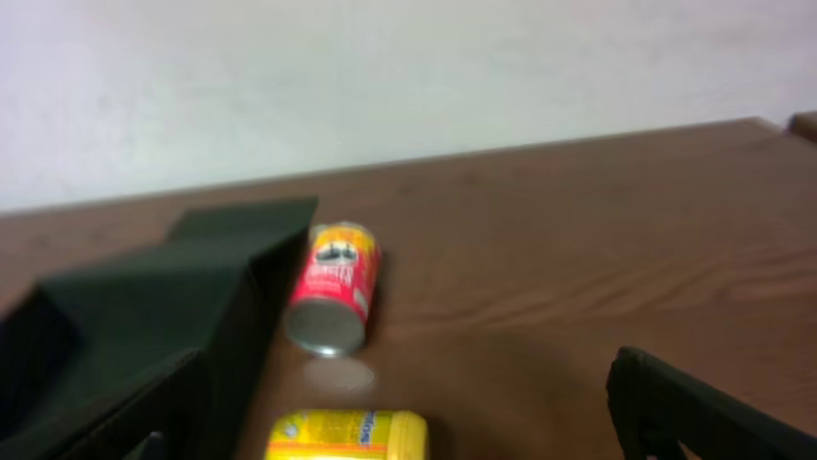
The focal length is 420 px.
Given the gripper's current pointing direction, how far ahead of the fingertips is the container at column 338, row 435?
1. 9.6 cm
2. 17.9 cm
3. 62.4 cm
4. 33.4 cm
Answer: 1
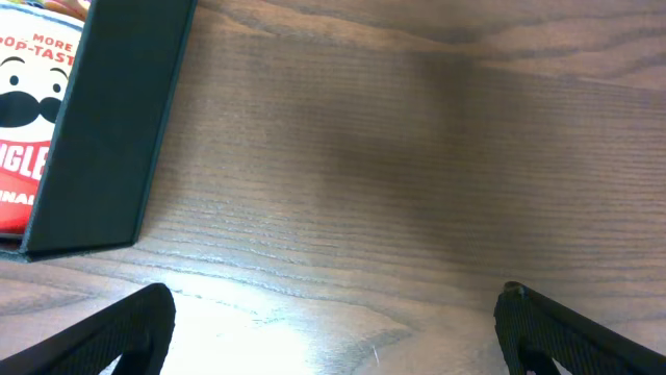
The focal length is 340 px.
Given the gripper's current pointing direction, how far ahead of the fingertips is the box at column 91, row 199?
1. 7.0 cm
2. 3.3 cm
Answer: 1
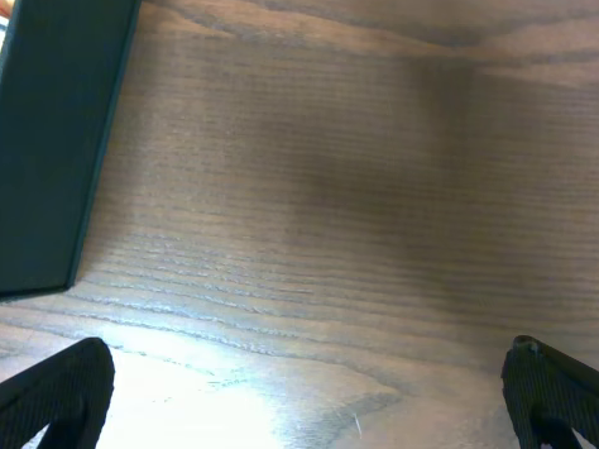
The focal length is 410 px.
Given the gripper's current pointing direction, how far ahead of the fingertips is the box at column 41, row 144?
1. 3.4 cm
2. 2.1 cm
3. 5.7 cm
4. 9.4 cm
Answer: 4
